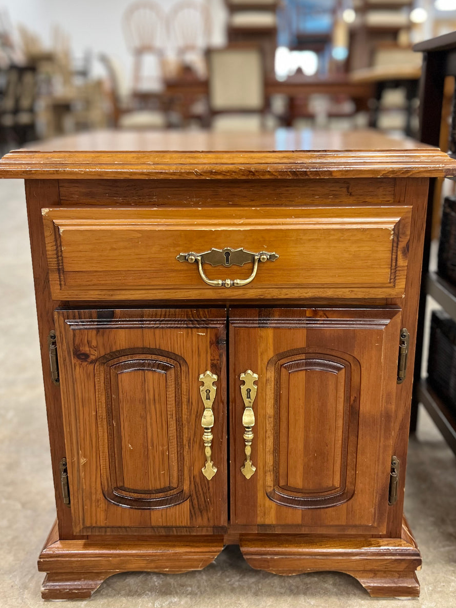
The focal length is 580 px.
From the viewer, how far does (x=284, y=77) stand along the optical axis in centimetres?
526

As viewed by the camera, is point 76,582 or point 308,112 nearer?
point 76,582

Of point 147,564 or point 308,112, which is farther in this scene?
point 308,112

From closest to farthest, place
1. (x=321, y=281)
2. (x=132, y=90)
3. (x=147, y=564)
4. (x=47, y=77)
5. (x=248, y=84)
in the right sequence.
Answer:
1. (x=321, y=281)
2. (x=147, y=564)
3. (x=248, y=84)
4. (x=132, y=90)
5. (x=47, y=77)

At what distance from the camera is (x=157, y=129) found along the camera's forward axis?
5.42 meters

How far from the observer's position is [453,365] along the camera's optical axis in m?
1.18

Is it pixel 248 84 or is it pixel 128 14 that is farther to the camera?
pixel 128 14

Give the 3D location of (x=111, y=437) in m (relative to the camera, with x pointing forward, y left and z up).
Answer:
(0.88, 0.17, -0.20)

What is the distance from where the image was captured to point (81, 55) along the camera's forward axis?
10.4 meters

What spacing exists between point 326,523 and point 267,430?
178 mm

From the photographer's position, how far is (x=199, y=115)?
312 inches

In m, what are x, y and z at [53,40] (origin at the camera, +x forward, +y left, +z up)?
(9.28, 2.81, 4.24)

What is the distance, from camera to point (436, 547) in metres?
1.03

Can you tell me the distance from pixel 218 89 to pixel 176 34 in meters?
6.66

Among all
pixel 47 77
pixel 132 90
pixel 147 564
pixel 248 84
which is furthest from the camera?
pixel 47 77

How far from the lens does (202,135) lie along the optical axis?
3.96 ft

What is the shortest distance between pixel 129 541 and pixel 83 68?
9839 millimetres

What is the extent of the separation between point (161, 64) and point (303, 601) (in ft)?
25.7

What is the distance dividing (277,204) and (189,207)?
0.12 m

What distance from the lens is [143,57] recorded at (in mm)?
10820

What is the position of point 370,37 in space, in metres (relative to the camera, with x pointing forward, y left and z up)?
(5.73, -1.44, 2.70)

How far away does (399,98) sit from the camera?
535 cm

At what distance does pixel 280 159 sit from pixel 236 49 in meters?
3.81
